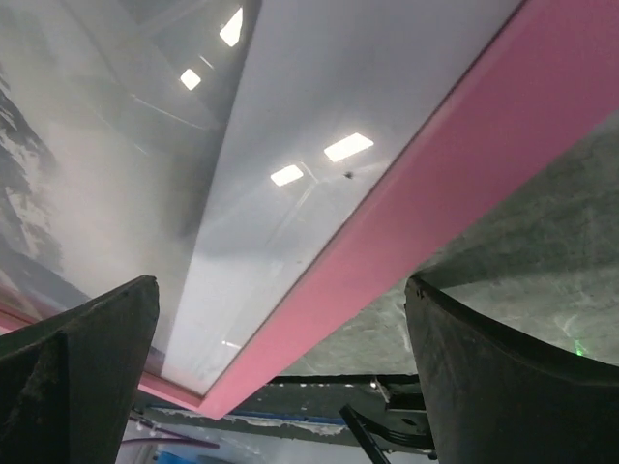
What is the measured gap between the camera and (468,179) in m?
0.105

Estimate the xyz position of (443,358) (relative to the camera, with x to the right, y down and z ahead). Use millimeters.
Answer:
(35, 33, 110)

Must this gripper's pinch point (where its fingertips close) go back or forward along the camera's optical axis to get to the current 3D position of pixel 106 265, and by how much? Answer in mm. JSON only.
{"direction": "forward", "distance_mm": 60}

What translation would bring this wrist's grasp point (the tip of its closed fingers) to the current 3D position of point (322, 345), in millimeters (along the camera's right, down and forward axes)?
(17, 40, 68)

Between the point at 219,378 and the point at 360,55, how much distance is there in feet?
0.881

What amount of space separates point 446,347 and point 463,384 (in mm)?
12

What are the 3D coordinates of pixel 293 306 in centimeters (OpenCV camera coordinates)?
(-0.7, 3.2, 18.1)

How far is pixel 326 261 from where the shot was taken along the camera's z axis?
0.147 metres

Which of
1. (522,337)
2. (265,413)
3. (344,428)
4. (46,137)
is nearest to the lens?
(522,337)

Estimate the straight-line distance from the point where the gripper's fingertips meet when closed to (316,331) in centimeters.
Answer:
5.5

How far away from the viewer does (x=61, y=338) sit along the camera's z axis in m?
0.086

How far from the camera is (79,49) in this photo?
10.8 cm

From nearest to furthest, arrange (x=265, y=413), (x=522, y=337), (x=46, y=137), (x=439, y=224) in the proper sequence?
(x=522, y=337)
(x=439, y=224)
(x=46, y=137)
(x=265, y=413)

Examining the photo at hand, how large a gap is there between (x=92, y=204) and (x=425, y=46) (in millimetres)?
141

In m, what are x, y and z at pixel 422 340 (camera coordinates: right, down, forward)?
(0.034, 0.033, 0.129)

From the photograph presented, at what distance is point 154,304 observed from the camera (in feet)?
0.471

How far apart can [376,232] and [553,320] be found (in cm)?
7.2

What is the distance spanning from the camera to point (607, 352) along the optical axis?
0.497ft

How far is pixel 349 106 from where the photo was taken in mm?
99

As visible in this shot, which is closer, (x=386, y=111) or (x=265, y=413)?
(x=386, y=111)

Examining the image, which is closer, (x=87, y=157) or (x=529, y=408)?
(x=529, y=408)

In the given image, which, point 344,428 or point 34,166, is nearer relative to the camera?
point 34,166

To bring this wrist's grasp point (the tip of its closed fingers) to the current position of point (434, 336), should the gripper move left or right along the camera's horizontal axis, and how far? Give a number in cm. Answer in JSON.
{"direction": "right", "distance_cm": 4.5}

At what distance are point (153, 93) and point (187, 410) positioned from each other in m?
0.421

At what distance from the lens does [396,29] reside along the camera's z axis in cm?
8.2

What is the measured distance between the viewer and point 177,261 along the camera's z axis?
18.3cm

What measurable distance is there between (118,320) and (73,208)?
8.5 centimetres
